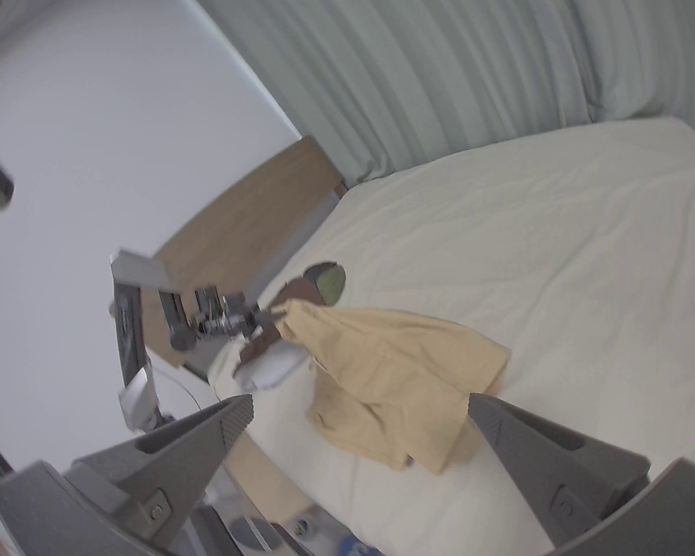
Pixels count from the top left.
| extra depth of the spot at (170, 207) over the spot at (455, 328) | 592 mm |
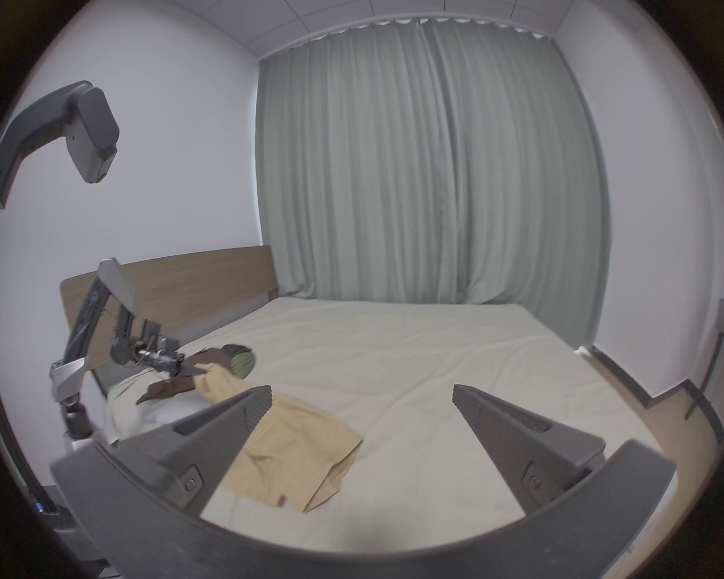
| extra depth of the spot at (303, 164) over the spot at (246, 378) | 734 mm |
